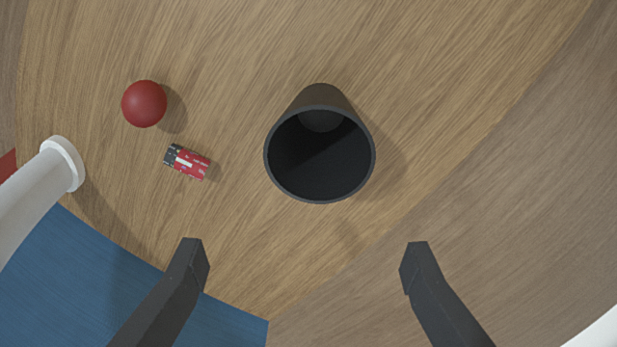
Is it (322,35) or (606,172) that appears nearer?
(322,35)

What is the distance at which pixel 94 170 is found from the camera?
0.337 metres

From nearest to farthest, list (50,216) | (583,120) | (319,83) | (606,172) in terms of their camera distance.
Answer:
(319,83), (50,216), (583,120), (606,172)

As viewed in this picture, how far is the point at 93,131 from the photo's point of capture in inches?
11.98

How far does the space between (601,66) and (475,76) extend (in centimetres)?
118.2

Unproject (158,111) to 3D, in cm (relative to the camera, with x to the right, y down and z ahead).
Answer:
(-14.6, -6.0, 25.2)

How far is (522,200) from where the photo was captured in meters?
1.063

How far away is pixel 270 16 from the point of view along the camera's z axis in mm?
235

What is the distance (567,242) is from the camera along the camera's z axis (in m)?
1.210

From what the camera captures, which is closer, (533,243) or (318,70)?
(318,70)

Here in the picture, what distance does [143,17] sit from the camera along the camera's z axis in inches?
9.17

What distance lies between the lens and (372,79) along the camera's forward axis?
262 millimetres

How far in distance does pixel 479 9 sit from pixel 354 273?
1.289 meters

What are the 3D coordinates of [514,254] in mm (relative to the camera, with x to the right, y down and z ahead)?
(1114, 441, 1254)

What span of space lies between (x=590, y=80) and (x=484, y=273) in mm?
1116

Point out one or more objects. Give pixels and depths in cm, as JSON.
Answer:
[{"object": "ball", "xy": [144, 103], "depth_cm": 23.7}, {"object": "cup", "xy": [319, 147], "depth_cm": 26.8}, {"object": "battery", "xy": [187, 162], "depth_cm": 29.5}]

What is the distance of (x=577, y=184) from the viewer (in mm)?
1001

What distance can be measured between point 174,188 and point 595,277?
2.875 m
